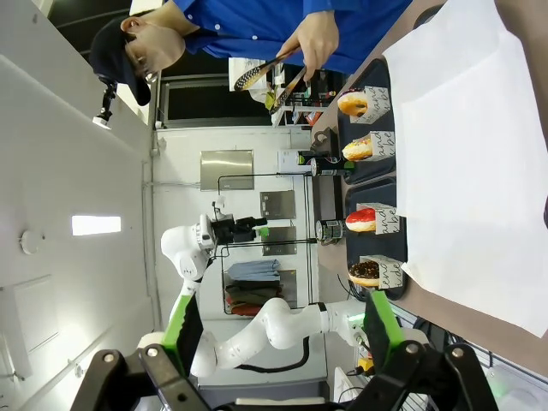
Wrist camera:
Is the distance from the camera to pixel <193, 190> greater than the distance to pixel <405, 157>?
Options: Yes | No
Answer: Yes
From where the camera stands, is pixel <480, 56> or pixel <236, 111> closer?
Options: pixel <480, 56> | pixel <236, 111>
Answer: pixel <480, 56>
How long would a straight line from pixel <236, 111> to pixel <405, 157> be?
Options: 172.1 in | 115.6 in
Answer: 172.1 in
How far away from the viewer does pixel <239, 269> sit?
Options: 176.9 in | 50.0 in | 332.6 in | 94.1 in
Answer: 176.9 in
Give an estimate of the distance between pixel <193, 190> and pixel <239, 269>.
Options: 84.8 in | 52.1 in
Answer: 52.1 in
